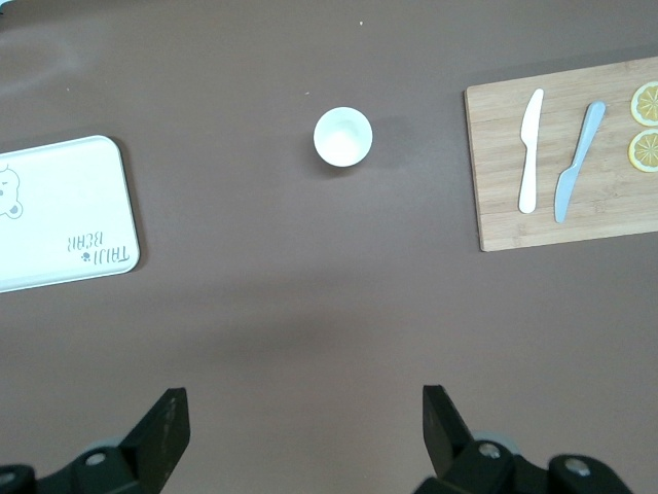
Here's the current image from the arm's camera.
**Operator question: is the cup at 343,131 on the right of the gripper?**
Yes

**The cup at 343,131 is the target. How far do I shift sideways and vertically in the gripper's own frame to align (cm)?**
Right by 3.2 cm, up by 17.6 cm

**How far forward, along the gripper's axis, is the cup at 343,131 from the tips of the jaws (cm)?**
41.0 cm

